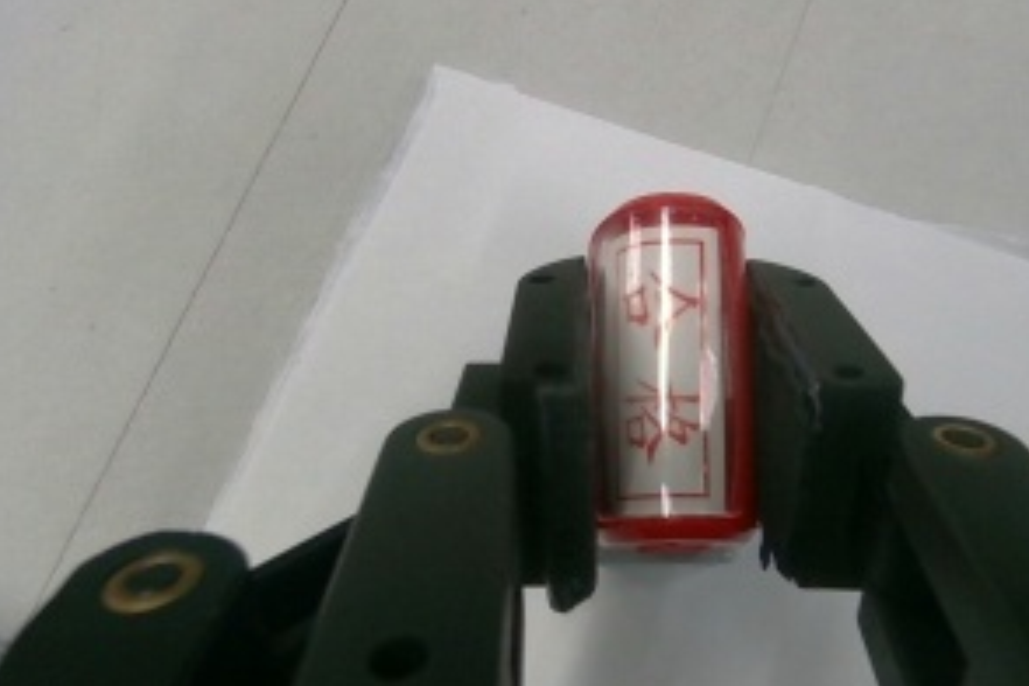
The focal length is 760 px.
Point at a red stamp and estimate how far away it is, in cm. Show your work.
Location: (670, 376)
Opposite edges: (663, 193), (677, 547)
Size in the image = √((677 − 663)² + (547 − 193)²) = 354 px
Physical size ≈ 4.8 cm
Distance from the camera = focal length × physical size / size in the image = 760 × 4.8 / 354 = 10.3 cm
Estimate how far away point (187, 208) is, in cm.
14.9
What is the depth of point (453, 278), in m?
0.142
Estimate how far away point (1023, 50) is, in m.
0.154
